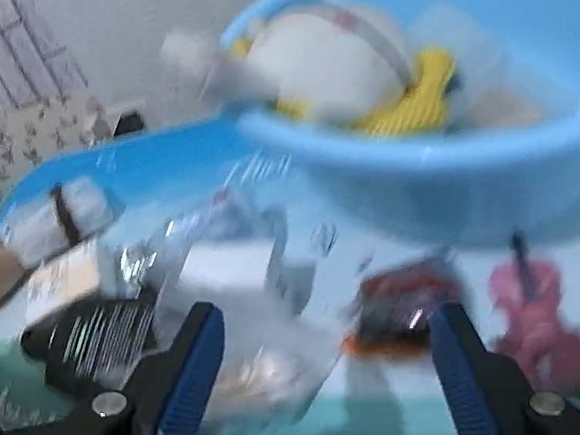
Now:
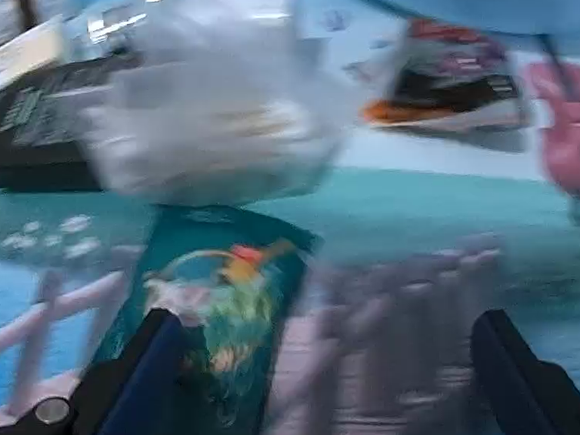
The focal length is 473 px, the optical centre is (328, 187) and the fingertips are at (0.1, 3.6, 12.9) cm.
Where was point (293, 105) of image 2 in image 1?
[281, 354]
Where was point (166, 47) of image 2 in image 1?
[176, 309]
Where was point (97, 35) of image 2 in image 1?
[127, 272]
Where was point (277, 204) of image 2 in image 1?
[275, 427]
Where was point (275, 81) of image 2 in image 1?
[266, 336]
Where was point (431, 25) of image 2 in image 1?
[384, 281]
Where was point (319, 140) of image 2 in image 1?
[303, 380]
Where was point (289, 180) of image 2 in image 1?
[280, 417]
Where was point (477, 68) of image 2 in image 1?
[429, 307]
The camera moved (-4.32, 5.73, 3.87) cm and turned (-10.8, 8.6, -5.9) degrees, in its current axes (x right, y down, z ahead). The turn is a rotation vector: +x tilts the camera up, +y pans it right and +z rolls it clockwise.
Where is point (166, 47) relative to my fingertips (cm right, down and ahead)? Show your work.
Same point in image 1: (176, 309)
Lens distortion: too large to triangulate
Estimated depth ≈ 14.1 cm
Right of the camera ≈ -5.2 cm
Down from the camera ≈ -4.5 cm
From the fingertips = (right, down, depth) - fingertips = (-5.2, -4.5, 14.1) - (0.1, 3.6, 12.9) = (-5.3, -8.1, 1.2) cm
Would closing now pinch that exact spot? no
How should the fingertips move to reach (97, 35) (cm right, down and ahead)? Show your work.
Same point in image 1: (127, 272)
Lens distortion: too large to triangulate
Estimated depth ≈ 18.4 cm
Right of the camera ≈ -10.2 cm
Down from the camera ≈ -6.7 cm
From the fingertips = (right, down, depth) - fingertips = (-10.2, -6.7, 18.4) - (0.1, 3.6, 12.9) = (-10.3, -10.3, 5.5) cm
Would closing now pinch that exact spot? no
